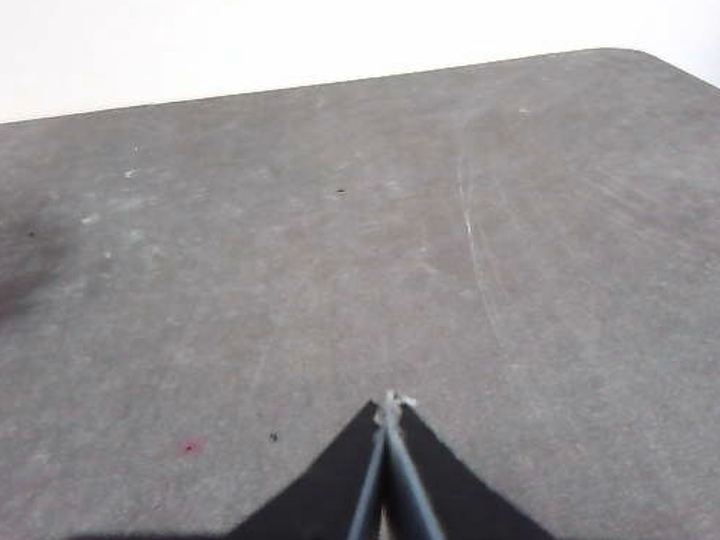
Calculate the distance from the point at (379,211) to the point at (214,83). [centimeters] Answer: 34.7 cm
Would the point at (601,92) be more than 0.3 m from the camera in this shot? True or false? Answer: true
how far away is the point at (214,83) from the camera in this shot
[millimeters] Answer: 720 mm
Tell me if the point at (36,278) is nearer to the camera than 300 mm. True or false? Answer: false
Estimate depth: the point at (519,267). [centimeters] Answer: 38.4 cm
